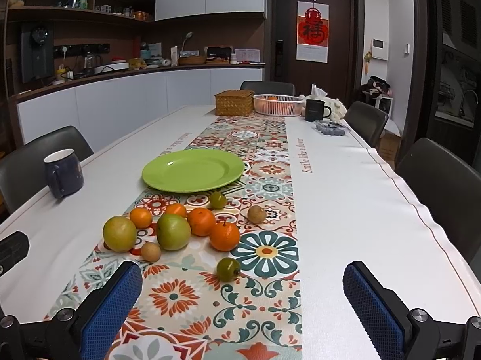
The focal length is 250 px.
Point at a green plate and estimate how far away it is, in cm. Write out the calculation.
Location: (196, 170)
Endpoints: (142, 177), (243, 164)
Apparent size = √((243 − 142)² + (177 − 164)²) = 102 px
Physical size ≈ 21.6 cm
Distance = focal length × physical size ÷ apparent size = 250 × 21.6 ÷ 102 = 52.9 cm
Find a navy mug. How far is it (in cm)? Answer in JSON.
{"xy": [64, 175], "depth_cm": 41.5}
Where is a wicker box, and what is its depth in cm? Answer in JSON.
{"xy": [235, 102], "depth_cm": 105.9}
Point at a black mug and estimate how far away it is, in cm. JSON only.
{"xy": [315, 107], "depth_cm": 99.6}
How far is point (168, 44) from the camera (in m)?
2.134
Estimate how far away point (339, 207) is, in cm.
41.9
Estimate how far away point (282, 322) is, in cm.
22.4
